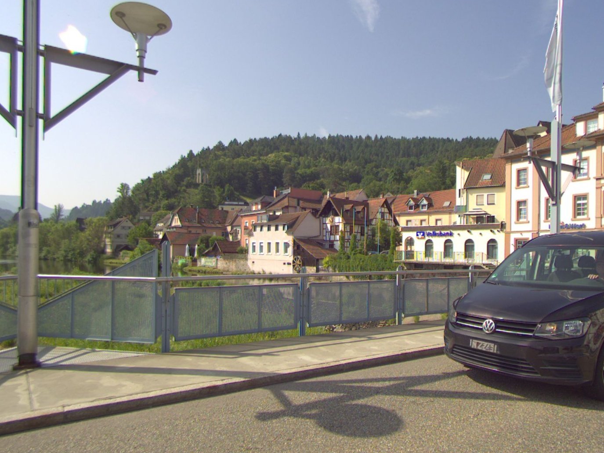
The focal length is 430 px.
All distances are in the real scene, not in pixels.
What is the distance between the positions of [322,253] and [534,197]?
31.0m

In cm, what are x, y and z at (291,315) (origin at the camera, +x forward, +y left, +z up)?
(711, 16, -141)

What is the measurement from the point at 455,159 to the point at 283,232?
28.5 m

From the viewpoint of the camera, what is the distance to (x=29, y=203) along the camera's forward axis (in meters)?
5.21

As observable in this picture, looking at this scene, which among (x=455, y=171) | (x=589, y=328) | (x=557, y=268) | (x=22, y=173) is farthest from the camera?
(x=455, y=171)

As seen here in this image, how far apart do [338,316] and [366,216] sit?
65263 millimetres

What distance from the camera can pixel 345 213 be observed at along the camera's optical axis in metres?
68.9

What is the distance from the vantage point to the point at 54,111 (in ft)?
17.7

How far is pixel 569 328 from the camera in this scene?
4.54 m

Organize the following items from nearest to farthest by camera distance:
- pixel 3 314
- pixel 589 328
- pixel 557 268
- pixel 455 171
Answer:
1. pixel 589 328
2. pixel 3 314
3. pixel 557 268
4. pixel 455 171

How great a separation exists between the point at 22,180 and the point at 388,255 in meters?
50.3

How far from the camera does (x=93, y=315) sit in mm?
6089

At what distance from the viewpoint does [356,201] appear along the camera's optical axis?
2926 inches

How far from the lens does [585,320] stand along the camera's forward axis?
15.4ft

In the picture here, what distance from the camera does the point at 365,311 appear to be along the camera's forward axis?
7.95 metres

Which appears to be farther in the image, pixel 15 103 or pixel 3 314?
pixel 3 314

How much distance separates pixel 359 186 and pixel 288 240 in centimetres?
1812

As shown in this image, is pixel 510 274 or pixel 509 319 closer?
pixel 509 319

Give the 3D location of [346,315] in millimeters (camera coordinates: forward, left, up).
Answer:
(7718, -810, -1543)

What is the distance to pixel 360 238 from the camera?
6636 centimetres

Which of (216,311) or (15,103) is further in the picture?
(216,311)

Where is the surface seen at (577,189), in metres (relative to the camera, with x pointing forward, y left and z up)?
(36.49, -23.28, 2.98)

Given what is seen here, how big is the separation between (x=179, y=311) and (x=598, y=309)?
16.8 feet
